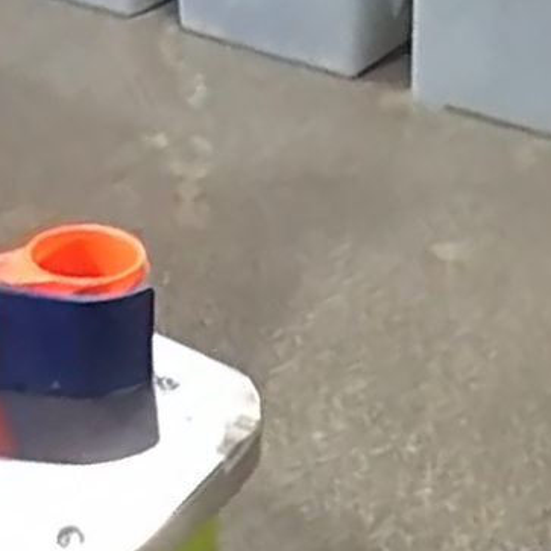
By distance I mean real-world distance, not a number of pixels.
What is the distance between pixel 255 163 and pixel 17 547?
1.878m

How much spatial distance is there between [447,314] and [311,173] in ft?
1.685

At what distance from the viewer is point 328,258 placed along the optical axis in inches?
84.48

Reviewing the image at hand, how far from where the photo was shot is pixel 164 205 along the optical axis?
7.920ft

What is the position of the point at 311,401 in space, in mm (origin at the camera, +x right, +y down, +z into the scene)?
(60, 208, 1808)

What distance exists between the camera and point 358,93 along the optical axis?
2808 mm

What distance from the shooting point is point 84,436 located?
0.703 meters

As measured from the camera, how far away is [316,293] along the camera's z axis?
205.4 cm

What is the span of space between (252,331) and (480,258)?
0.538 m

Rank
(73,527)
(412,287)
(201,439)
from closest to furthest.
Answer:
(73,527) → (201,439) → (412,287)

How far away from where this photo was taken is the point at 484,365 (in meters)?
1.926

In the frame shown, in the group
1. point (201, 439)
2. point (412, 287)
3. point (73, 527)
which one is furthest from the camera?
point (412, 287)

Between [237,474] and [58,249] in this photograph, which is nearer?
[237,474]

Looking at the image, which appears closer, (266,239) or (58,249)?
(58,249)

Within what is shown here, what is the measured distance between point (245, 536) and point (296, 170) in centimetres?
101.4

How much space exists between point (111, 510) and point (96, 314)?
13.2 cm

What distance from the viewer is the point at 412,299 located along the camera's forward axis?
2.080 metres

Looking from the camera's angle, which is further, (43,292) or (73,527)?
(43,292)

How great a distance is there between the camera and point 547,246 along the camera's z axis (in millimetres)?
2275

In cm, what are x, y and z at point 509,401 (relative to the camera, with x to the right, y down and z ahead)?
(39.2, 21.1, 185.2)

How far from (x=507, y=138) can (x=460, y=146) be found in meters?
0.169

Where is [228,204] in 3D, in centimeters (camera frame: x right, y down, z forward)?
(-10.1, -15.4, 233.3)

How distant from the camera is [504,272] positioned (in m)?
2.182
